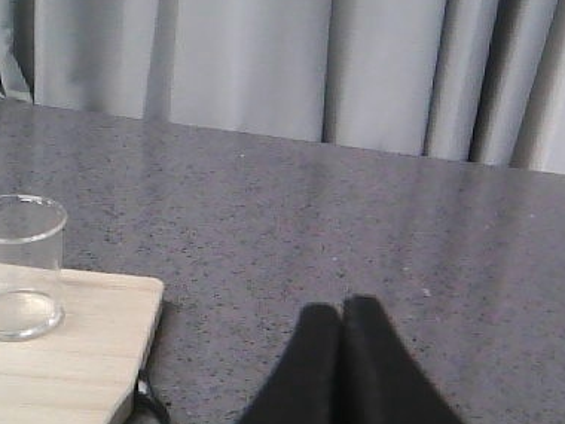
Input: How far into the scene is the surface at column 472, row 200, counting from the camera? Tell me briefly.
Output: The camera is 67.1 cm from the surface at column 472, row 200.
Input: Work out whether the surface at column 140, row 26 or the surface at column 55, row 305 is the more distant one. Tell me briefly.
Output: I'd go with the surface at column 140, row 26.
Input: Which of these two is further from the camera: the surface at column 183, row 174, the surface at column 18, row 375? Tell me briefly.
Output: The surface at column 183, row 174 is more distant.
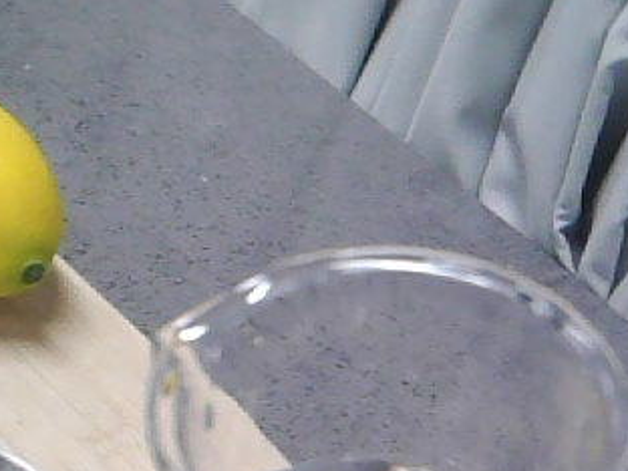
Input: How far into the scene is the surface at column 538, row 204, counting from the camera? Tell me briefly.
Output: The camera is 63.2 cm from the surface at column 538, row 204.
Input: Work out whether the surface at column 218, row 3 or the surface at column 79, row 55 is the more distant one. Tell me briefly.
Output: I'd go with the surface at column 218, row 3.
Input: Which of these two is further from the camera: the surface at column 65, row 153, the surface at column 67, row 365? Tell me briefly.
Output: The surface at column 65, row 153 is more distant.
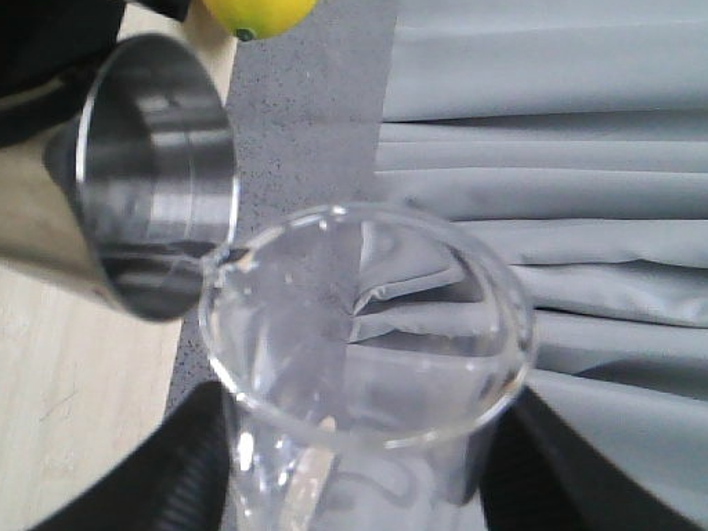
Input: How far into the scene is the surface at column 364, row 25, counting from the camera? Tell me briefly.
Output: The camera is 62.4 cm from the surface at column 364, row 25.
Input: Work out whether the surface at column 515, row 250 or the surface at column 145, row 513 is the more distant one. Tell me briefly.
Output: I'd go with the surface at column 515, row 250.
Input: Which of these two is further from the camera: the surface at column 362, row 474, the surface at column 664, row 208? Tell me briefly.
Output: The surface at column 664, row 208 is more distant.
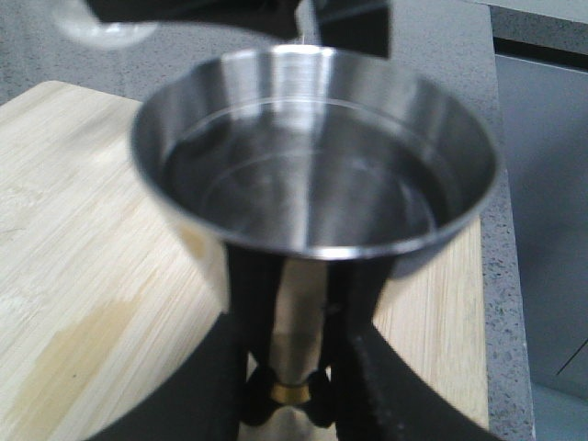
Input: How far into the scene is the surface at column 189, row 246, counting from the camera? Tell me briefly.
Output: The camera is 7.1 cm from the surface at column 189, row 246.
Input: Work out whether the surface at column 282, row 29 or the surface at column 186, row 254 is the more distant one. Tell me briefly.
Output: I'd go with the surface at column 186, row 254.
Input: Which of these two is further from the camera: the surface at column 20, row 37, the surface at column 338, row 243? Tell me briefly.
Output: The surface at column 20, row 37 is more distant.
